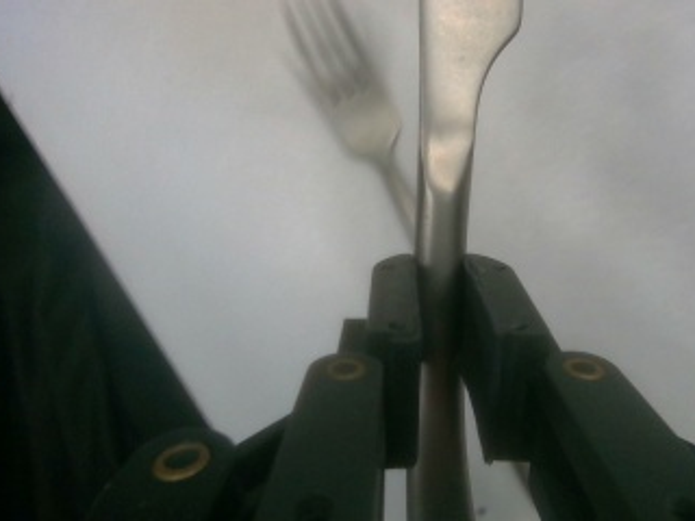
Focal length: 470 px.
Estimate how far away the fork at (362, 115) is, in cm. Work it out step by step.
Physical span: about 2.3 cm
Opposite edges: (335, 130), (389, 101)
Span in the image = sqrt((389 - 335)^2 + (130 - 101)^2) = 61 px
Depth = focal length * physical span / span in the image = 470 * 2.3 / 61 = 17.7 cm
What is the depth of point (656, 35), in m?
0.17
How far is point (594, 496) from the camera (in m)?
0.05
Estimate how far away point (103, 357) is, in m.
0.22
